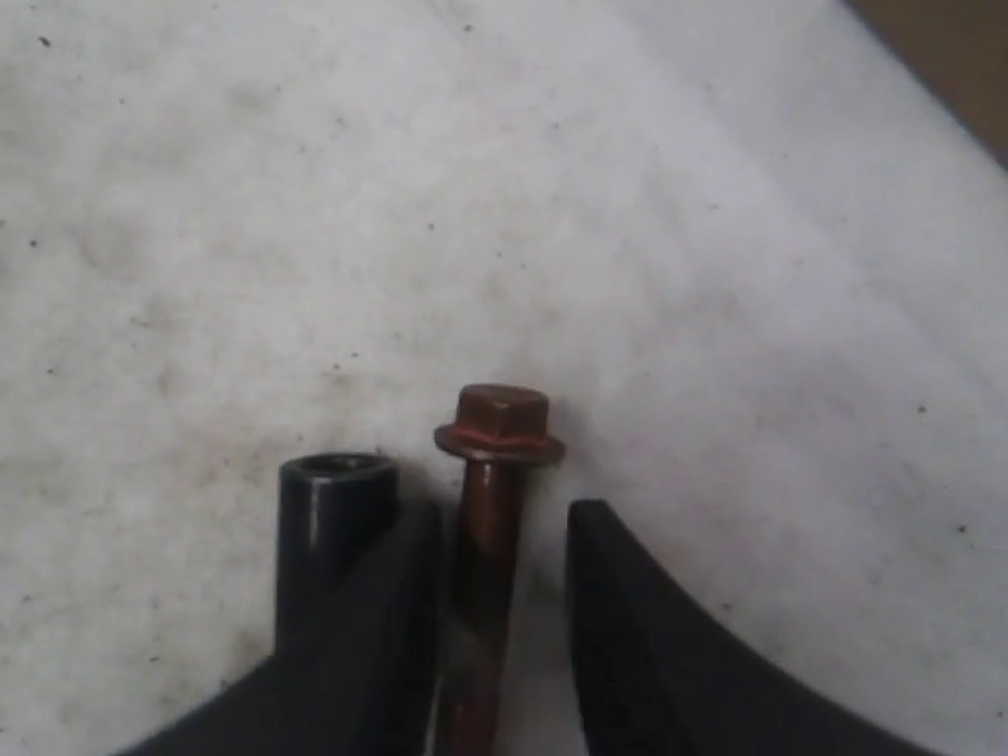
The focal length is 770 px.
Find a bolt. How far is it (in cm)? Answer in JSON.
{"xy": [501, 440], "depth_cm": 11.4}
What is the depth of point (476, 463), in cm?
11.7
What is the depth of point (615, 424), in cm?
13.0
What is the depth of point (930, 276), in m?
0.131
